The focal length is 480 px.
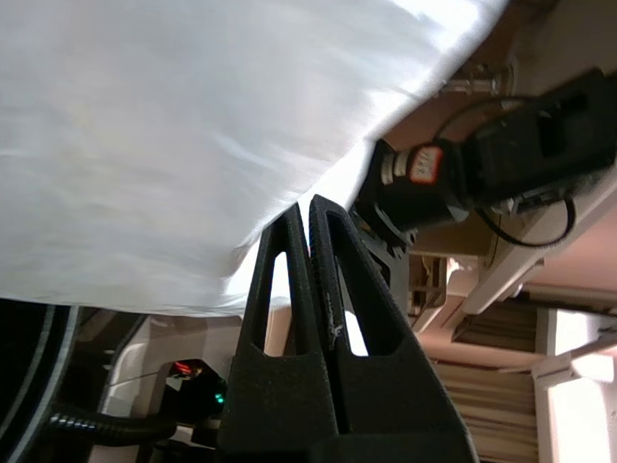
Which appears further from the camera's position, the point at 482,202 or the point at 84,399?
the point at 482,202

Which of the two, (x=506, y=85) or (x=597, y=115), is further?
(x=506, y=85)

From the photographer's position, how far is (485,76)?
882 mm

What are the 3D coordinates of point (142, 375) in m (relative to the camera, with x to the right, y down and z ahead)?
(-0.144, 0.125, 0.402)

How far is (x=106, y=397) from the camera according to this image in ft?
1.12

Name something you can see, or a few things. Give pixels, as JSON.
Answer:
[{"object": "bag", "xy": [84, 109]}]

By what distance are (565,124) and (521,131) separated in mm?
33

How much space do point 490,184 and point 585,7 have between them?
0.46 metres

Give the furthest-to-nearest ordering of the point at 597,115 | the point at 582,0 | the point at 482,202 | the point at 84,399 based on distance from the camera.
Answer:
the point at 582,0 > the point at 482,202 > the point at 597,115 > the point at 84,399

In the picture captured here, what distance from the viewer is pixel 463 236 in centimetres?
116.5

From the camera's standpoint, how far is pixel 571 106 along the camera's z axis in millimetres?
409

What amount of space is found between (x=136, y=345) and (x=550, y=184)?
36.6 cm

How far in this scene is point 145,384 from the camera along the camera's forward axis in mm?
411

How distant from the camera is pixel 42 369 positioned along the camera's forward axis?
0.25 meters

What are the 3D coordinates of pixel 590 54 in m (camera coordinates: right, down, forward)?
(0.375, -0.238, 0.687)

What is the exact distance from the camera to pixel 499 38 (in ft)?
2.91

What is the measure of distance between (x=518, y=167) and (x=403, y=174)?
9.8cm

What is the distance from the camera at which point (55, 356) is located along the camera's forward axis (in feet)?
0.83
